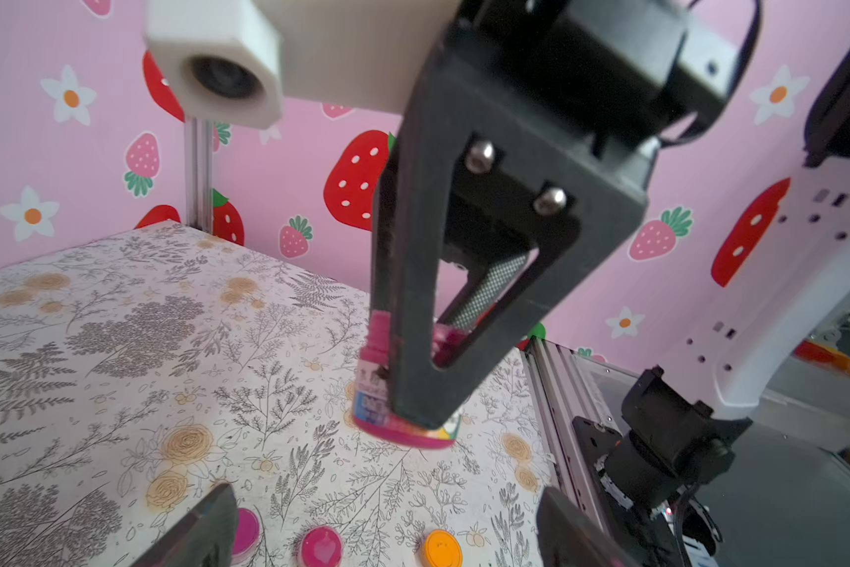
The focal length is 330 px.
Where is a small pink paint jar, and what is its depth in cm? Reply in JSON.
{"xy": [320, 544], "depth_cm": 24.6}
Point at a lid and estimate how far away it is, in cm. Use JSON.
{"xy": [443, 548], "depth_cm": 27.0}
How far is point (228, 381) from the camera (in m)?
0.356
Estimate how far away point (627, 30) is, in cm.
7.0
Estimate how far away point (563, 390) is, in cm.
51.8
